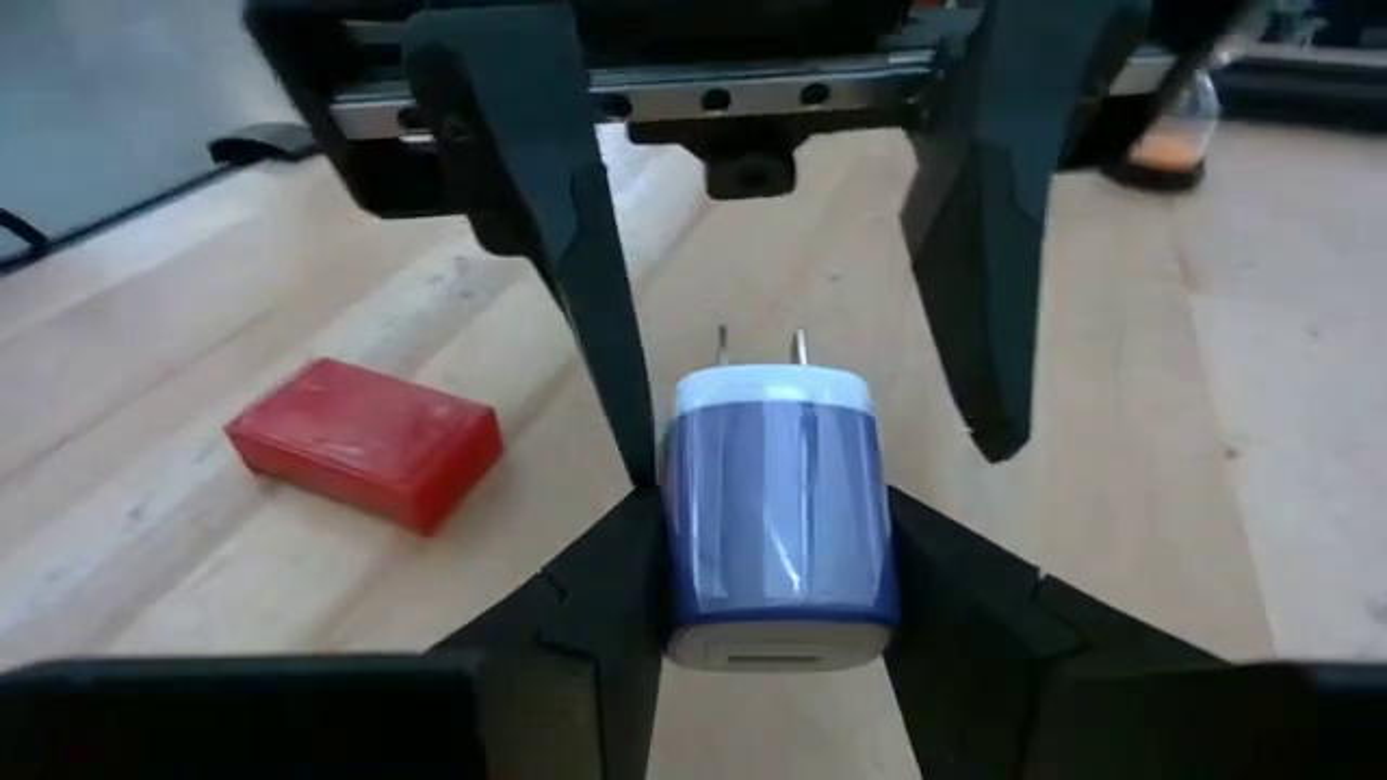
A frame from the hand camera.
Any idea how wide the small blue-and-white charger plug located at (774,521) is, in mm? 29 millimeters
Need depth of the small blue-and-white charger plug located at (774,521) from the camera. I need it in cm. 8.4 centimeters
